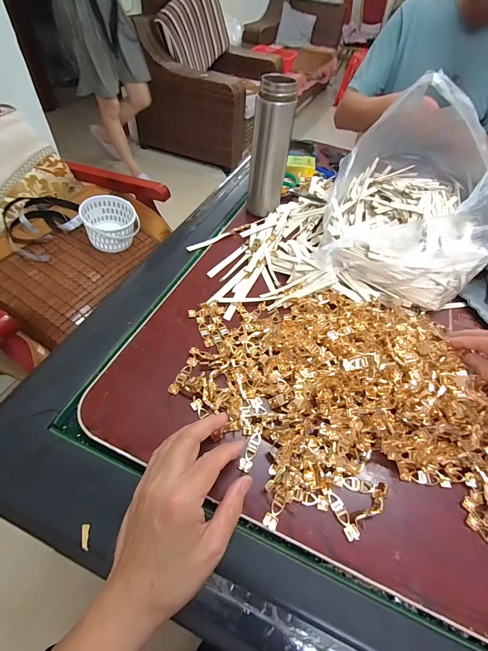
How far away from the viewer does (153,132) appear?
2276 mm

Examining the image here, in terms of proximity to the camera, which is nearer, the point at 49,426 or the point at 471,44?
the point at 49,426

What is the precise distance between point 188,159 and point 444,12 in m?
1.95

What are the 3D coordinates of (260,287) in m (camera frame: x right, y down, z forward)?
(0.025, -0.058, 0.467)

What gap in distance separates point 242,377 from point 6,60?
1638mm

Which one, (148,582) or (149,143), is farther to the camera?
(149,143)

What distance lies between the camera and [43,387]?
13.42 inches

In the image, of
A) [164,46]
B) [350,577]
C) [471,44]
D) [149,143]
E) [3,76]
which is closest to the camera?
[350,577]

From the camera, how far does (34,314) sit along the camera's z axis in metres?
0.71

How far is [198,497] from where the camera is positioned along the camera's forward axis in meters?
0.24

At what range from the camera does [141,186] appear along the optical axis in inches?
35.16

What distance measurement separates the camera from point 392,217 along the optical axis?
50.5 centimetres

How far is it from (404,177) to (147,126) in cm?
228.6

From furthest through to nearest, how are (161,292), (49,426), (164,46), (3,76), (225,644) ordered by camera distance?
(164,46) → (3,76) → (161,292) → (49,426) → (225,644)

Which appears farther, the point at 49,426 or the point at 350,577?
the point at 49,426

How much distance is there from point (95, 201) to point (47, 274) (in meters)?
0.24

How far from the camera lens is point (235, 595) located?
251 millimetres

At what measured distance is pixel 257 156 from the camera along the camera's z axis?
514 millimetres

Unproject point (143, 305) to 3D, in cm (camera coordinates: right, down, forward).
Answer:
(-14.0, -2.7, 42.7)

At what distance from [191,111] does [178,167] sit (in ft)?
1.45

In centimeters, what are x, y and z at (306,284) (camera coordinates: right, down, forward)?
(9.0, -5.9, 44.3)

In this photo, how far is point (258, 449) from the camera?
0.32 meters

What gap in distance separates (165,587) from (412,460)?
24.7 centimetres
